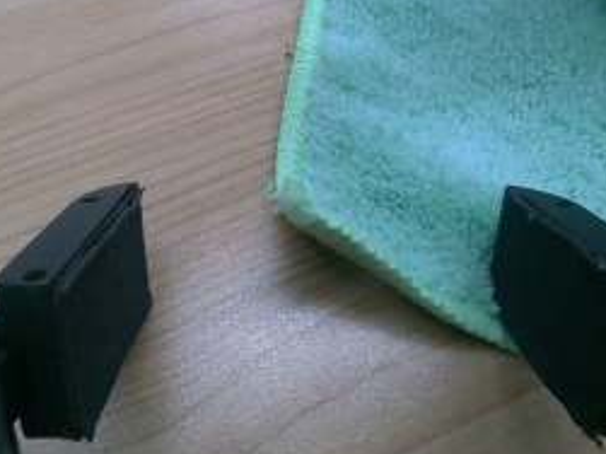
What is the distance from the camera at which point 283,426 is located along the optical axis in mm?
94

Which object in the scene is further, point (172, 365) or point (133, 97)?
point (133, 97)

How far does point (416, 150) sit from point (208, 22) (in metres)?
0.070

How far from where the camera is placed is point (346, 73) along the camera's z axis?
0.363 ft

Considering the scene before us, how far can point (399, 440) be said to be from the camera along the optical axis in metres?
0.094

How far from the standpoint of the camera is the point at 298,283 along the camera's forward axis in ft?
0.349

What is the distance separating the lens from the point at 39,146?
118 mm

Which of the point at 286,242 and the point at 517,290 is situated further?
the point at 286,242

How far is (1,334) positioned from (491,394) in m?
0.082

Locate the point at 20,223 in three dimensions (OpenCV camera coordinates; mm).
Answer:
(-60, -1, 109)

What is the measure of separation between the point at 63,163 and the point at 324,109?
6.0cm

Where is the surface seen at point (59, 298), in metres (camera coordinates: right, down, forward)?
(-0.029, 0.009, 0.061)

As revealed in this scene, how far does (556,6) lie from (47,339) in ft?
0.446

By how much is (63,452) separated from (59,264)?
0.045 m

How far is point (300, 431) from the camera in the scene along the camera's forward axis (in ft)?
0.308

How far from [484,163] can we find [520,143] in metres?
0.011

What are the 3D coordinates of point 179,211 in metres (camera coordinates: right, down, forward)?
(-0.027, -0.003, 0.112)

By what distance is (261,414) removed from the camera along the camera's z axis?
95 mm

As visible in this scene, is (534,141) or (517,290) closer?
(517,290)

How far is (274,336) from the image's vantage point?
101 millimetres

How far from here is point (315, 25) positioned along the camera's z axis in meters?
0.120
